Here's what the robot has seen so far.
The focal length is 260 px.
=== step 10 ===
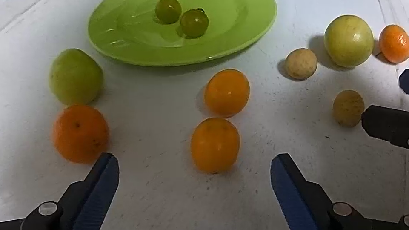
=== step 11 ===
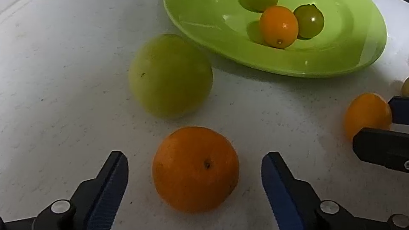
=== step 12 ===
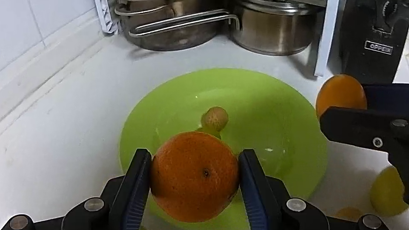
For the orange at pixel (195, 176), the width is 1.5 inches.
